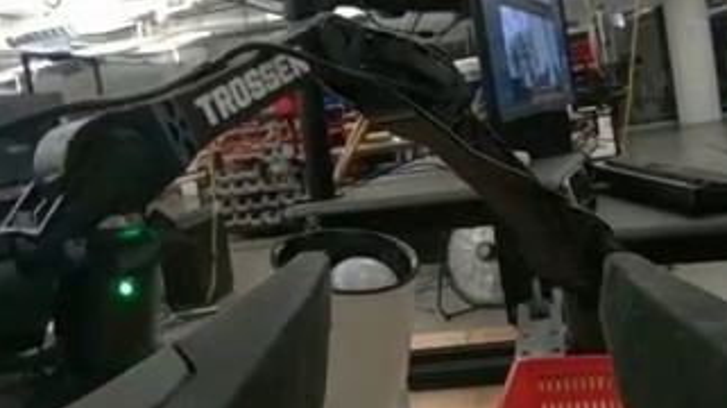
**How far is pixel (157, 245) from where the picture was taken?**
42 centimetres

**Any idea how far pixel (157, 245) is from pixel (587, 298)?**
36 centimetres

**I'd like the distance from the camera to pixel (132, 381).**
7 centimetres

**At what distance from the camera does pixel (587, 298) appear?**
61 centimetres

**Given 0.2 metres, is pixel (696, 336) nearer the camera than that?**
Yes

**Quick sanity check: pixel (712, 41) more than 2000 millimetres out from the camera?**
Yes

